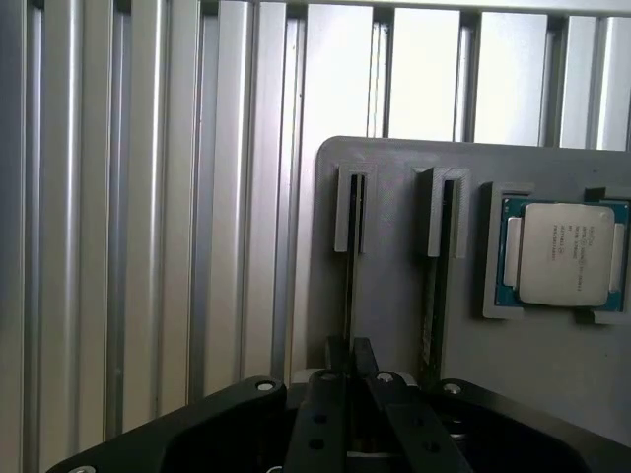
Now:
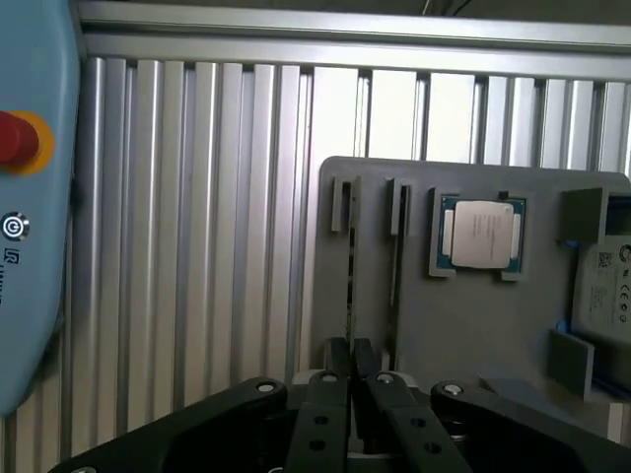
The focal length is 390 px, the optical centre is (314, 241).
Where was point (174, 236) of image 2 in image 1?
[102, 254]
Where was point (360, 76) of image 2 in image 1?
[376, 19]
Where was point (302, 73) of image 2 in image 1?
[290, 15]
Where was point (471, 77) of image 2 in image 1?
[542, 18]
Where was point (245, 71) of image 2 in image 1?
[205, 13]
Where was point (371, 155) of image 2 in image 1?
[392, 134]
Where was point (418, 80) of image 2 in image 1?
[462, 25]
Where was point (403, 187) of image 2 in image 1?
[448, 183]
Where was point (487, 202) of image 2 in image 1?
[574, 205]
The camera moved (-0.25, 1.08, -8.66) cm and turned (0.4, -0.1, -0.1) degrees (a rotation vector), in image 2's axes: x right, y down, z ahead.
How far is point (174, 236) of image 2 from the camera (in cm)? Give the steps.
In image 1: (102, 254)
Lens distortion: small
Without the rotation = (102, 254) rotated by (-0.4, 0.1, 0.1) degrees = (103, 256)
Parallax in x = 103 - 174 = -71 px
Pixels from centre = 103 - 314 = -211 px
Depth = (focal length * move right - pixels from centre * move ahead) / parallax = (390 * (-0.25) - (-211) * (-8.66)) / (-71) = (-97.5 - 1827.26) / (-71) = -1924.76 / (-71) = 27.1 cm
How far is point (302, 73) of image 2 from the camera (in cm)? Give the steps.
In image 1: (290, 15)
Lens distortion: small
Without the rotation = (290, 15) rotated by (-0.4, 0.1, 0.1) degrees = (291, 19)
Parallax in y = 19 - 73 = -54 px
Pixels from centre = 19 - 241 = -222 px
Depth = (focal length * move down - pixels from centre * move ahead) / parallax = (390 * 1.08 - (-222) * (-8.66)) / (-54) = (421.2 - 1922.52) / (-54) = -1501.32 / (-54) = 27.8 cm
